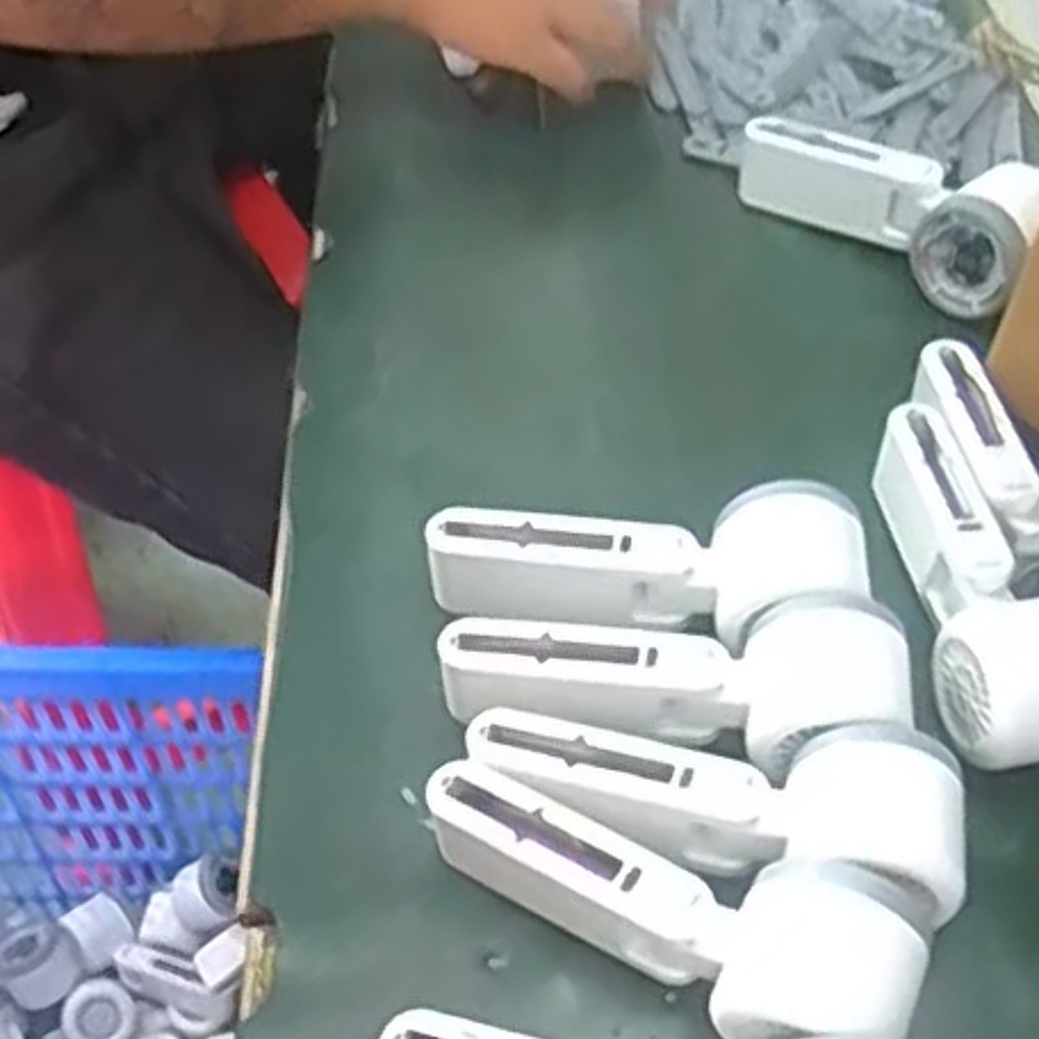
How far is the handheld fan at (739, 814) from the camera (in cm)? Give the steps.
Opposite edges: (465, 729), (967, 845)
Physical size ≈ 17.4 cm
Apparent size = √((967 - 465)² + (845 - 729)²) = 515 px
Focal length ≈ 1320 px
Depth = focal length · physical size / apparent size = 1320 · 17.4 / 515 = 44.6 cm
